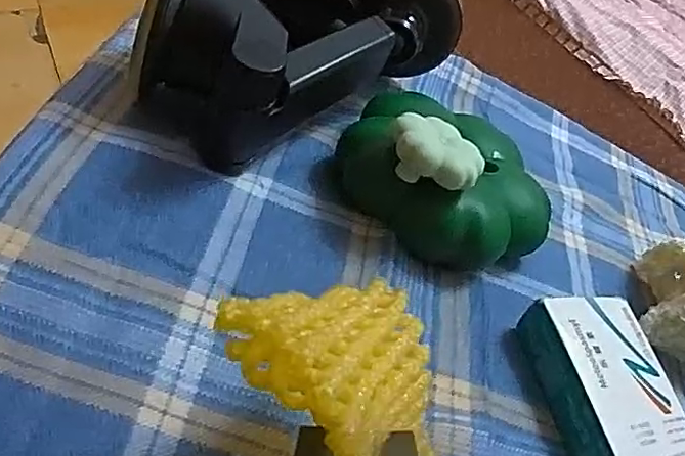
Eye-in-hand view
1. What horizontal direction, left or right, takes the black suction mount to the green pepper toy in this picture?
Right
2. Is the green pepper toy under 22 cm across? Answer yes or no.
Yes
3. To get the black suction mount to the green pepper toy, which way does it have to go in the frame: down or up?
Down
